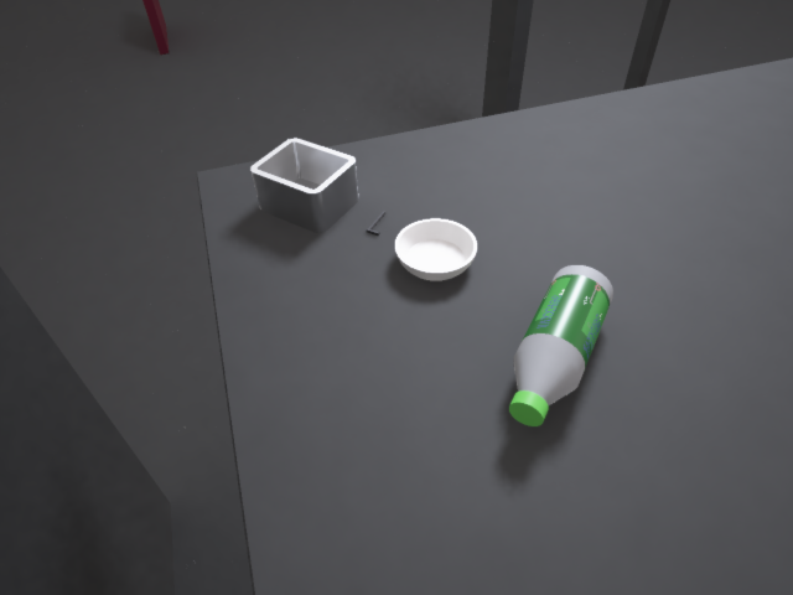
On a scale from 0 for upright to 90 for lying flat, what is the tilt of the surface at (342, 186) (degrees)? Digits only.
0
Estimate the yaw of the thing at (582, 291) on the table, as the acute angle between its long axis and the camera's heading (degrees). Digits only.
30
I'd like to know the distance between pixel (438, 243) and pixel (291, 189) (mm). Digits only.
184
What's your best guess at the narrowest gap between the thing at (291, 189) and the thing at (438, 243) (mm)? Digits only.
96
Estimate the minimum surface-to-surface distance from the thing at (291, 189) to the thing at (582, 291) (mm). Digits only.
277
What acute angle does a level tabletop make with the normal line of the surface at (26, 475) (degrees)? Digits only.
0
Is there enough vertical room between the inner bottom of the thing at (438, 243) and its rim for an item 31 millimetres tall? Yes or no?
no
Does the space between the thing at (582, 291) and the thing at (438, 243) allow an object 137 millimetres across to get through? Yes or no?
no
